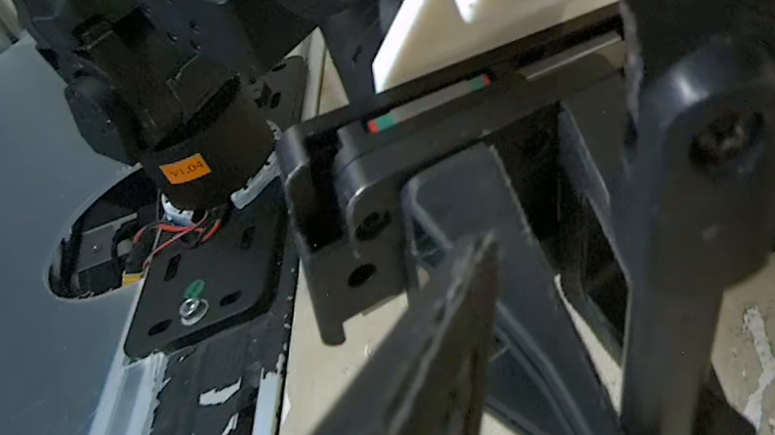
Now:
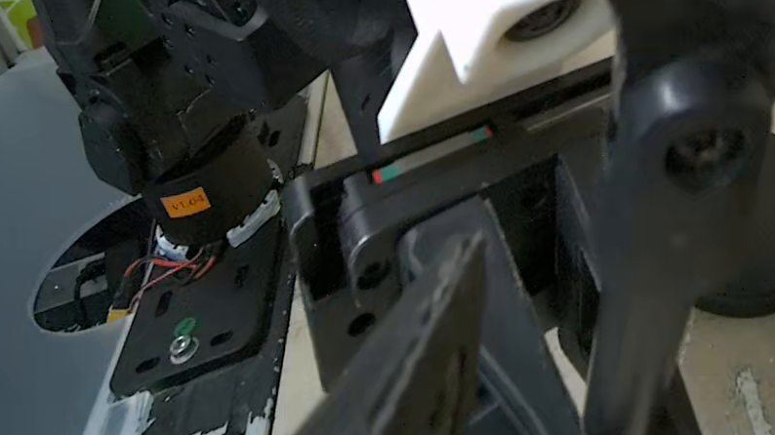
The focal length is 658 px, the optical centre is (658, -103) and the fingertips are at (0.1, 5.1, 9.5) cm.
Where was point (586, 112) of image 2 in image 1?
[588, 59]
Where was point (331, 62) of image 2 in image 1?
[318, 20]
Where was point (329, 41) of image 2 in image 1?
out of view
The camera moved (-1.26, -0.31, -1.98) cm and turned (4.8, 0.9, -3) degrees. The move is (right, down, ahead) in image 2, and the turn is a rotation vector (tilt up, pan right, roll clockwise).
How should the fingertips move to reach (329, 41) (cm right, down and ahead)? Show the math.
Match in image 1: out of view, so can't triangulate
Estimated depth ≈ 22.5 cm
Right of the camera ≈ -11.3 cm
Down from the camera ≈ 4.6 cm
Offset = (right, down, depth) - fingertips = (-11.3, 4.6, 22.5) - (0.1, 5.1, 9.5) = (-11.4, -0.5, 13.0) cm
Would closing now pinch that exact spot? no
